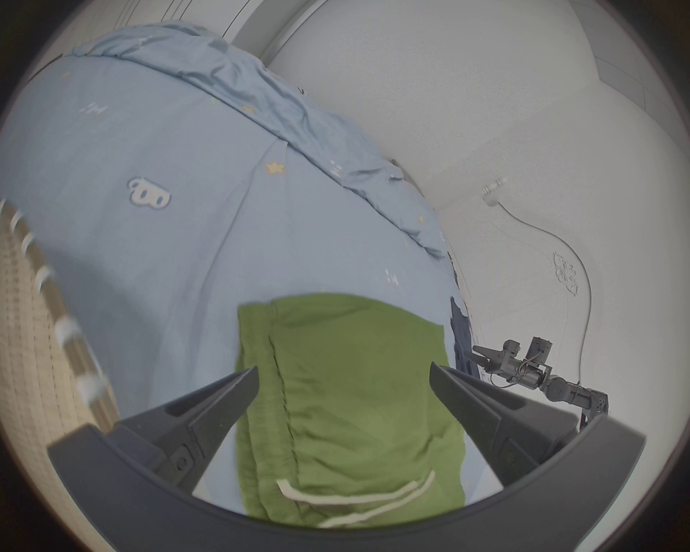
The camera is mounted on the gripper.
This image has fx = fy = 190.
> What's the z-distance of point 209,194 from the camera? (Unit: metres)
0.170 metres.
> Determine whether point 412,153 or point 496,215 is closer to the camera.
Point 496,215.
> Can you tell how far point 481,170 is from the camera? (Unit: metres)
1.093 metres.
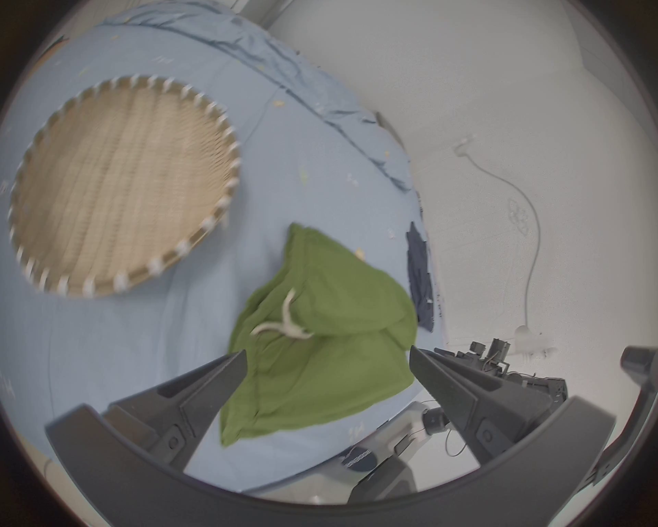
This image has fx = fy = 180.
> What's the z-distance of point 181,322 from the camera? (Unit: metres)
0.158 metres.
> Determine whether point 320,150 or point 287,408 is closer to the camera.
Point 287,408.
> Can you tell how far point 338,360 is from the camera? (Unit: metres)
0.265 metres.
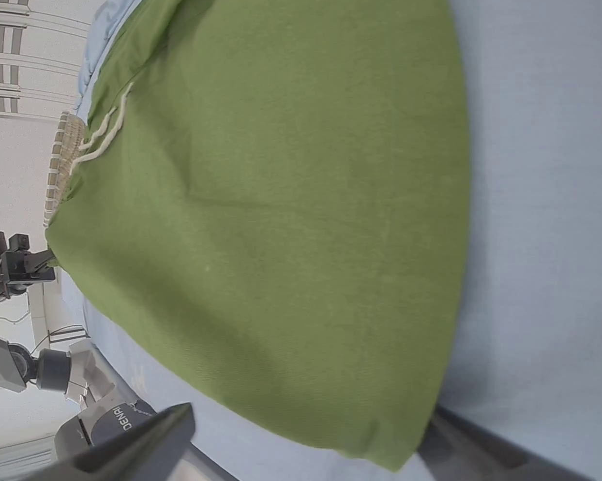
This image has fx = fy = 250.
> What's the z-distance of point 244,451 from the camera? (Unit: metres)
0.108 metres.
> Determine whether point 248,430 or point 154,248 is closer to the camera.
Point 248,430.
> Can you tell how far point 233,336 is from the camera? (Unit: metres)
0.101 metres.
